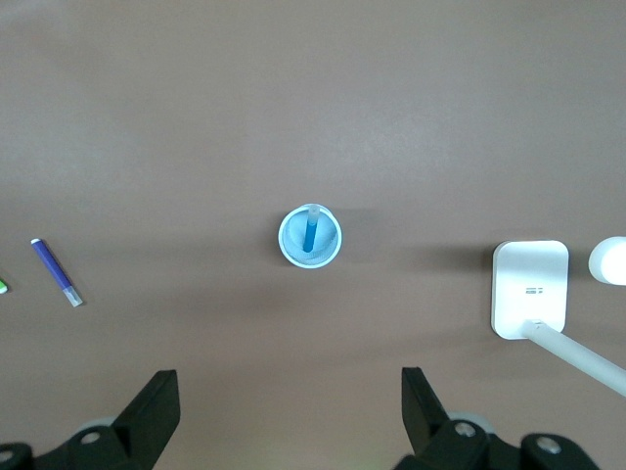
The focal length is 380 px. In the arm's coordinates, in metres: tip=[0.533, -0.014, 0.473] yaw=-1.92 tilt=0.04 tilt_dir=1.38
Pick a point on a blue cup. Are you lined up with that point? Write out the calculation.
Blue cup: pixel (310, 237)
Spot straight below the gripper: (316, 238)
Error right in the image: about -0.009 m
Error up in the image: about 0.003 m
Image right, in the arm's axes = (cos(yaw), sin(yaw)) = (cos(-1.92), sin(-1.92)) = (-0.342, -0.940)
Image up, in the arm's axes = (-sin(yaw), cos(yaw)) = (0.940, -0.342)
Move = error right * image right + error up * image up = -0.009 * (-0.342, -0.940) + 0.003 * (0.940, -0.342) = (0.006, 0.007) m
Goal = tip + move = (0.533, -0.014) + (0.006, 0.007) = (0.539, -0.007) m
Length of the move = sqrt(0.006^2 + 0.007^2) = 0.009 m
Lined up (within 0.02 m)? 0.009 < 0.02, so yes
